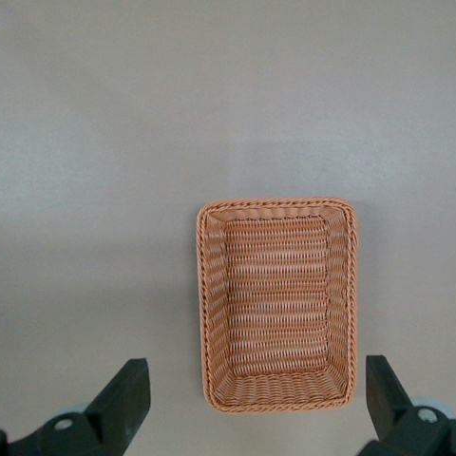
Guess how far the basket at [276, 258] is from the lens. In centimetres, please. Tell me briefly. Around 62.2 centimeters.
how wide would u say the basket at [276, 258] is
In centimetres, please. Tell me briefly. Close to 24.0 centimeters.
